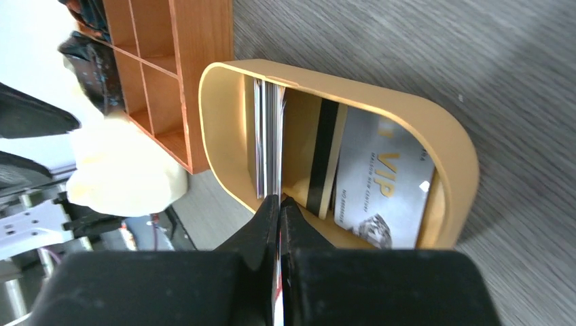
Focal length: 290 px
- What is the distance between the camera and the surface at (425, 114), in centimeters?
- Around 11.7 centimeters.
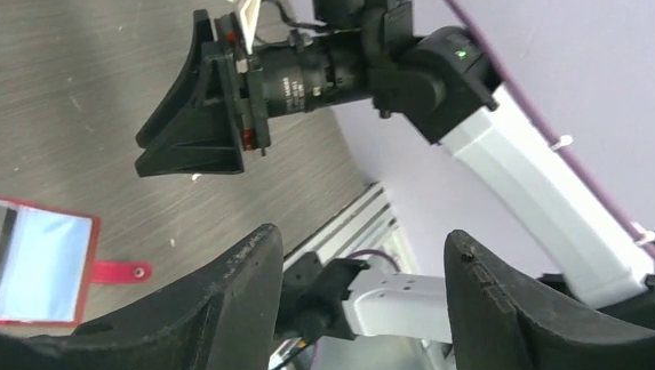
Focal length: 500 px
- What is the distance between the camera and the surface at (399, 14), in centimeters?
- Around 34.9 centimeters.
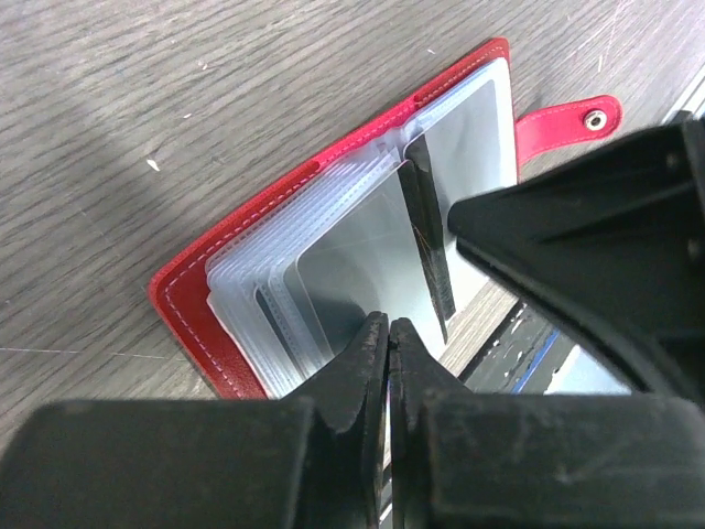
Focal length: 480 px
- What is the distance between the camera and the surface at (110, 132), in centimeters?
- Around 10.2 centimeters.
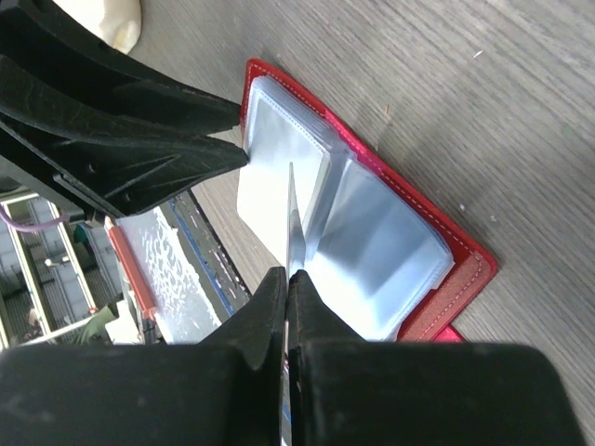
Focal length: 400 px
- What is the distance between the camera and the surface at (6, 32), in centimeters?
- Around 17.6 centimeters.
